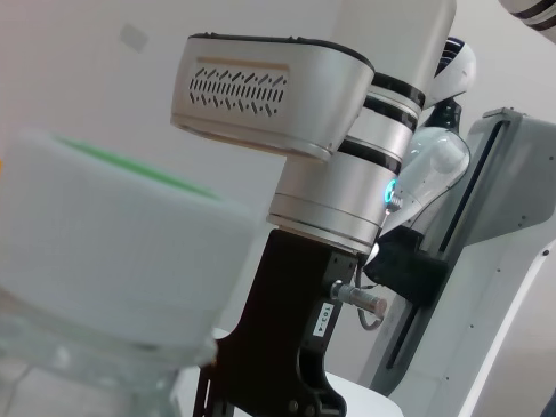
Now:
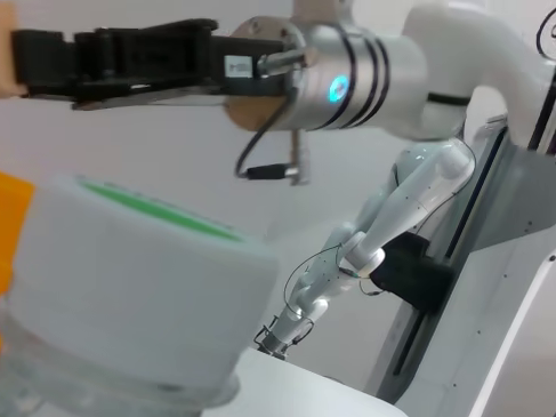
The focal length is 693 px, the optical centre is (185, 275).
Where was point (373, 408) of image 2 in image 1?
[366, 398]
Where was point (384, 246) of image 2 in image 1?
[378, 239]
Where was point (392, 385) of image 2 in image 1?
[385, 378]
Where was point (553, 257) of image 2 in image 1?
[546, 252]
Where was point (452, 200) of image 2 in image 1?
[446, 194]
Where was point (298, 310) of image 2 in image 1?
hidden
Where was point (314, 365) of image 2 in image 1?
hidden
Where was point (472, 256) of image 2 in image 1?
[465, 250]
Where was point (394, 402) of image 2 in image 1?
[387, 395]
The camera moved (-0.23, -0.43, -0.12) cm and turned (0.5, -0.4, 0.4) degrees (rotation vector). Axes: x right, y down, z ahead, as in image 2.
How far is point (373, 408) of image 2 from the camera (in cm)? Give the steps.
Match in image 1: (366, 398)
Lens distortion: small
Corrected for the turn = (366, 398) rotated by (-0.5, 0.4, -0.4) degrees = (372, 403)
Parallax in y = 403 - 408 = -5 px, too small to triangulate
Estimated depth: about 69.1 cm
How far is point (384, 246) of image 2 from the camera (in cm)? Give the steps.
Match in image 1: (378, 239)
Lens distortion: small
Corrected for the turn = (378, 239) rotated by (-0.5, 0.4, -0.4) degrees = (383, 244)
Parallax in y = 244 - 246 = -2 px, too small to triangulate
Estimated depth: about 196.2 cm
